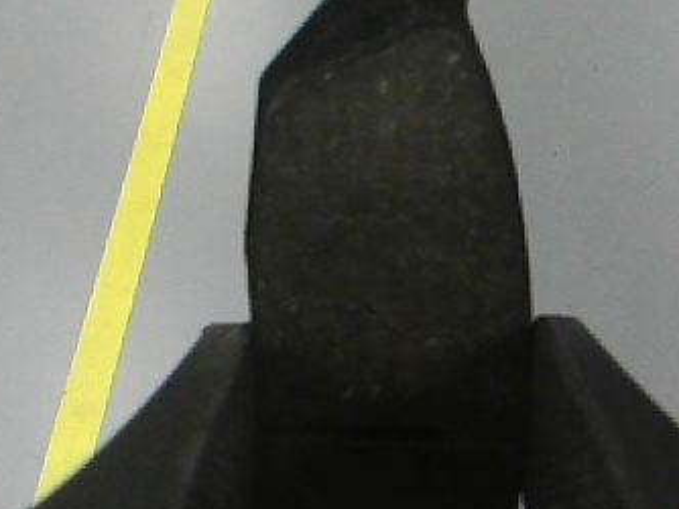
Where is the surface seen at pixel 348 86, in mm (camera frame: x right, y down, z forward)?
(1, -20, 117)

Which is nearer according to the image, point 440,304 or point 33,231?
point 440,304

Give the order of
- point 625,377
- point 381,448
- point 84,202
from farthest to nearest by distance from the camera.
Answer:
point 84,202
point 381,448
point 625,377

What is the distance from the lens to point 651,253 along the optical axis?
1299mm

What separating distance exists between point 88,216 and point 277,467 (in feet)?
4.021

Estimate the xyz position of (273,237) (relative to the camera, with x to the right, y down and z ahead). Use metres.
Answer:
(-0.008, -0.002, 0.119)

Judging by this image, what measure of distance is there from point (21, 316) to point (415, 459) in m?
1.187

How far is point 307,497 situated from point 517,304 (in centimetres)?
3.5

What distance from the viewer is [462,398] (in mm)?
121

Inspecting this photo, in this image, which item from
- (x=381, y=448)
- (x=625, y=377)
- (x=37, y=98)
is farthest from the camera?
(x=37, y=98)

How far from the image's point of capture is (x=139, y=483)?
8.7 centimetres

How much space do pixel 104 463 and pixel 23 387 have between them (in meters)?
1.145

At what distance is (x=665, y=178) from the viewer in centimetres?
131.2

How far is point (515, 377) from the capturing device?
0.119 m

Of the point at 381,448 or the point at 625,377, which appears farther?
the point at 381,448

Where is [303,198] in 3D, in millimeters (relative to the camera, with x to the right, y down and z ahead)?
(-4, -7, 119)

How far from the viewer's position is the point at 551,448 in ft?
0.367

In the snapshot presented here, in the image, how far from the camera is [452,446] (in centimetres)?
12.3

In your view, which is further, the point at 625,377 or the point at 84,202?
the point at 84,202

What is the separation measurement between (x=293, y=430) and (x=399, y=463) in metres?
0.014

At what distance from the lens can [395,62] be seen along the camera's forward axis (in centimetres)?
11.5

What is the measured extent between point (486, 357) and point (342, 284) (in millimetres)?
19

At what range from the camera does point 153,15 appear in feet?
5.415
